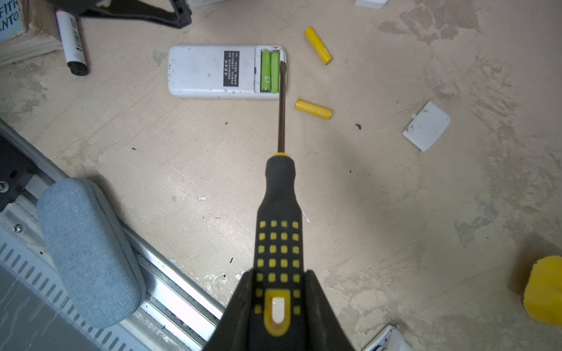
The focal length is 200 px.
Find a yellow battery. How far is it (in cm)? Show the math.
Position in the image: (311, 34)
Opposite edges: (307, 29), (329, 61)
Size in the image = √((329 - 307)² + (61 - 29)²) = 39 px
True size ≈ 4.3 cm
Depth = focal length · true size / size in the image = 200 · 4.3 / 39 = 22.1 cm
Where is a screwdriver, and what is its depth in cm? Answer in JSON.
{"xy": [278, 282], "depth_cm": 7.3}
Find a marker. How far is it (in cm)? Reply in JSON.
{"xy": [75, 57], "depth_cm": 22.7}
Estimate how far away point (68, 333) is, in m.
0.244
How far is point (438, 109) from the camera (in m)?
0.232
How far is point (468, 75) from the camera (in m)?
0.235
